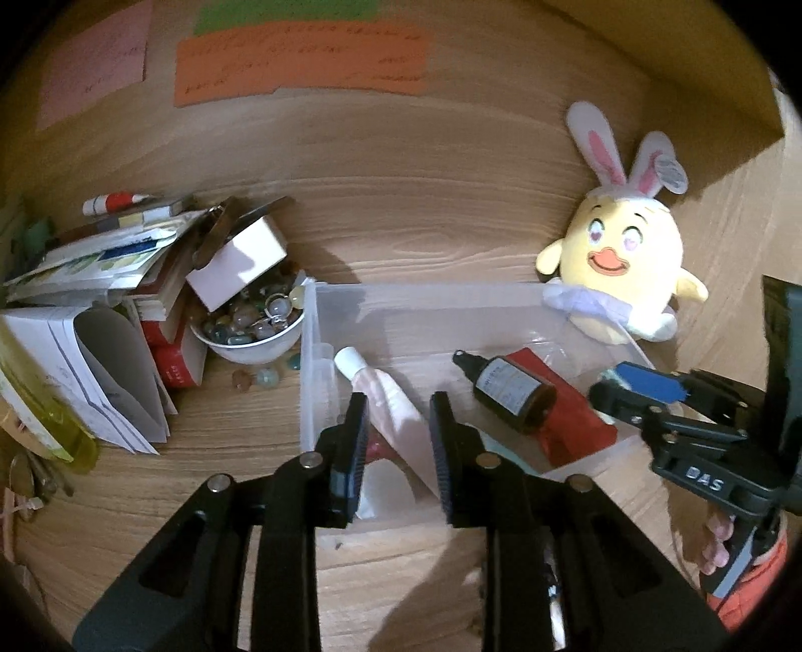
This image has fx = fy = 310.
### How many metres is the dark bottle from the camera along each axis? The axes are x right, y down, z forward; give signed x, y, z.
(0.079, 0.047, 0.186)

